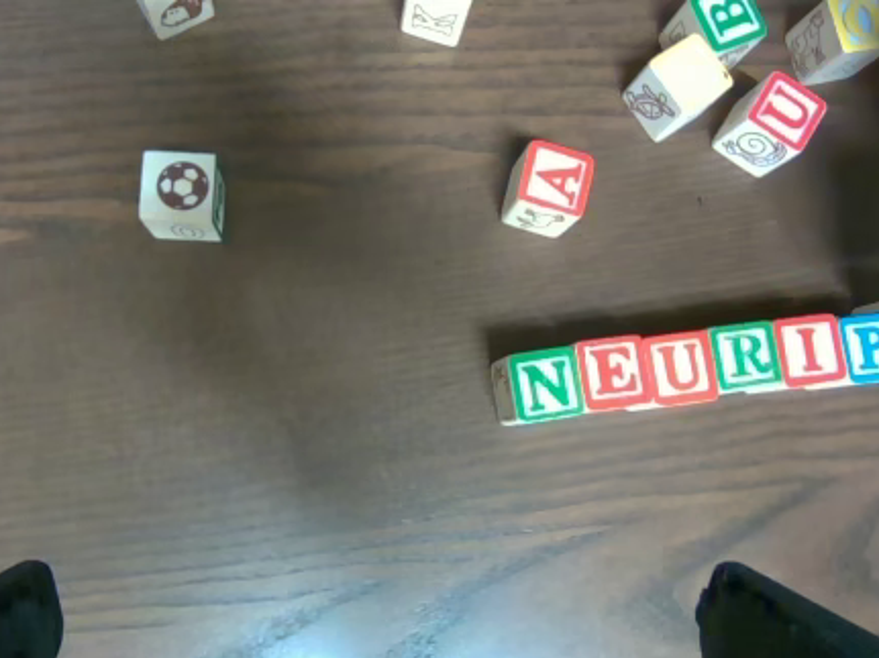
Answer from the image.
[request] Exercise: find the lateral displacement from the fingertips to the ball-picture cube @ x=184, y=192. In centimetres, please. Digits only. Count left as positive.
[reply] +7.9
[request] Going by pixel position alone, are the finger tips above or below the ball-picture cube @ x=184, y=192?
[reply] Below
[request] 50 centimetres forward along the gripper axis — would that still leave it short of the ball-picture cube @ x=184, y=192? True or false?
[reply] False
